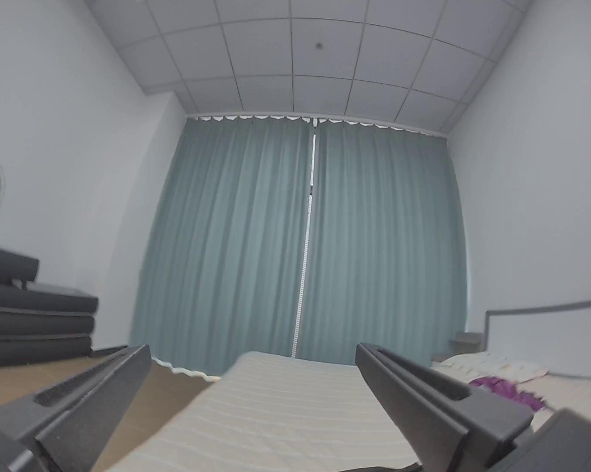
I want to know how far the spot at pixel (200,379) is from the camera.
172.2cm.

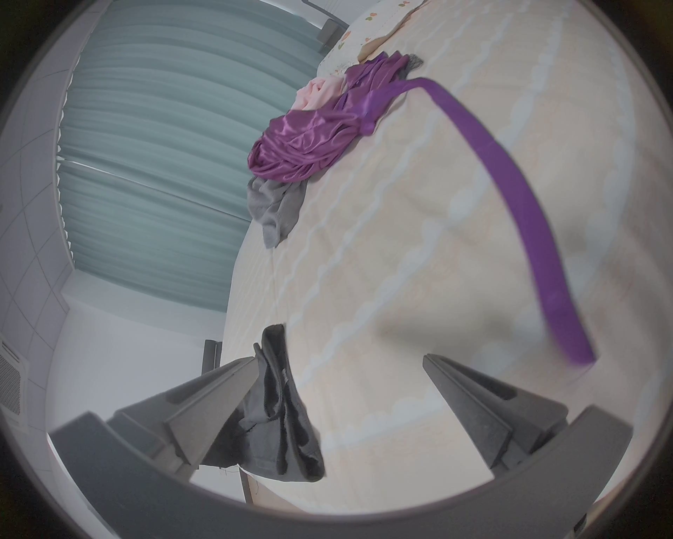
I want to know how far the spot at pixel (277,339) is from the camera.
24.6cm.

